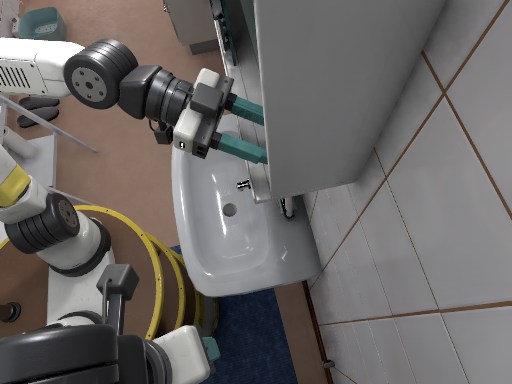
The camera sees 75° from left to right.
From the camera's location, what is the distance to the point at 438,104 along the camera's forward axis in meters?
0.264

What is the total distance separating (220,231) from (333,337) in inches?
20.63

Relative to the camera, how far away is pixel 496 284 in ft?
0.792

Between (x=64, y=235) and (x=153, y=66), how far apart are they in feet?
1.762

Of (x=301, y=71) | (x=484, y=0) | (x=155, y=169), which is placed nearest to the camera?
(x=484, y=0)

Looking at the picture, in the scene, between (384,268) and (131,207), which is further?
(131,207)

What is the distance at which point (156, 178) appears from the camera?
6.823ft

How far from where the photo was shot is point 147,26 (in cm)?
259.8

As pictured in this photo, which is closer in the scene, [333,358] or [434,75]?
[434,75]

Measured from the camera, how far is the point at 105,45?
42.8 cm

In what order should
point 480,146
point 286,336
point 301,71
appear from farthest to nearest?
point 286,336 → point 301,71 → point 480,146

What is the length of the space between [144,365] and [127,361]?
0.016 m

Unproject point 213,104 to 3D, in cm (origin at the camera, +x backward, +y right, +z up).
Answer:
(-42.0, -5.4, 11.0)

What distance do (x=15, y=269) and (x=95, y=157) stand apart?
1318mm

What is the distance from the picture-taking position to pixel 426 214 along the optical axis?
319 mm

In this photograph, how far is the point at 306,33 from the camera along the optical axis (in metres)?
0.227

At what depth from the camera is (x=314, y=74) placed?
0.874 ft

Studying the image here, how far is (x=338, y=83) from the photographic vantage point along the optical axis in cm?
28.3

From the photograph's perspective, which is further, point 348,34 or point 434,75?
point 434,75

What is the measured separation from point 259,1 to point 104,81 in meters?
0.288

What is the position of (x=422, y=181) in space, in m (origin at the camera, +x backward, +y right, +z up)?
(-0.313, 0.157, 0.010)

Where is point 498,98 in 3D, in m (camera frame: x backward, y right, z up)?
(-0.202, 0.147, 0.057)

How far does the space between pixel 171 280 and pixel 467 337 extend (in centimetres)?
100.5
